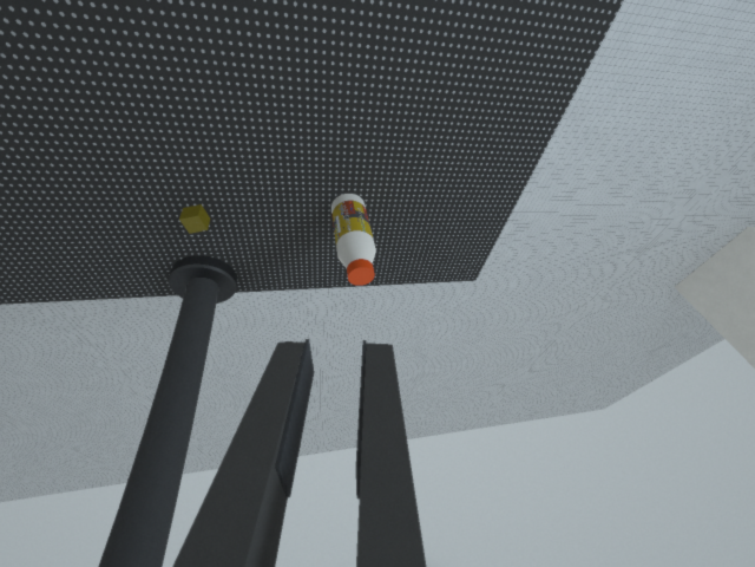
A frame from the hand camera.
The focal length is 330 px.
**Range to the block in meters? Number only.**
0.392

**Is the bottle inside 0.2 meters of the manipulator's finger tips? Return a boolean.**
false

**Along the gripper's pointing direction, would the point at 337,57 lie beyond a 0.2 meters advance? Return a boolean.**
true

